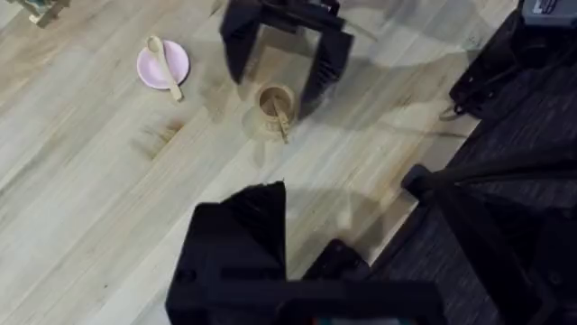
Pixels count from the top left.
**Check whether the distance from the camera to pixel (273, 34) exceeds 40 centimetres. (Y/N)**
Y.

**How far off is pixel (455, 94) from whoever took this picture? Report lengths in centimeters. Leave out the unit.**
52.4

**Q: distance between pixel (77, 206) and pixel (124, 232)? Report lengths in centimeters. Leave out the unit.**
7.9

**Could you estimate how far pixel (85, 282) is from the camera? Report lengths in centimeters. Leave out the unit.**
46.8

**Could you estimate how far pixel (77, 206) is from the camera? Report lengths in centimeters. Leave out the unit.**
48.2

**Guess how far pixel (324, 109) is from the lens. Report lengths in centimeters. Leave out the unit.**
52.3

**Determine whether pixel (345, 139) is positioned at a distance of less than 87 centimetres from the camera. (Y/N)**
Y.

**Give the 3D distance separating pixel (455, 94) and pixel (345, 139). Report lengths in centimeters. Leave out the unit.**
19.1

